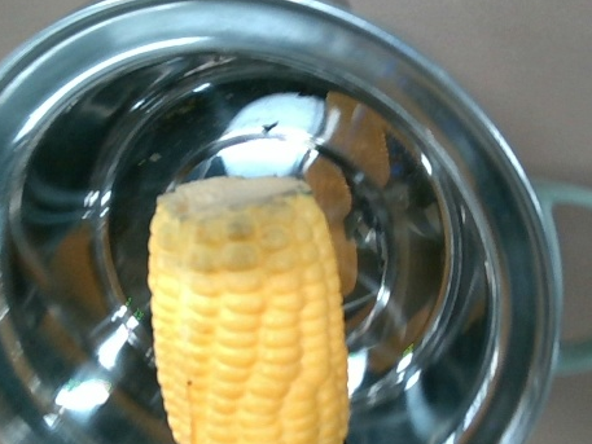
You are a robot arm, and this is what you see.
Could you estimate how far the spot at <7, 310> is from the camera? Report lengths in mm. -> About 191 mm
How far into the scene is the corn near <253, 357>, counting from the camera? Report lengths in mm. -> About 100 mm
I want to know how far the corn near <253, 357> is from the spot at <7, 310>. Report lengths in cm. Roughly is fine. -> About 14 cm
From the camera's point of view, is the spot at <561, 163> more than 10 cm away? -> Yes
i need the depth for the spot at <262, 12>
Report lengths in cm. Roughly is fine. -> About 13 cm
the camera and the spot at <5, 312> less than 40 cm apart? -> Yes
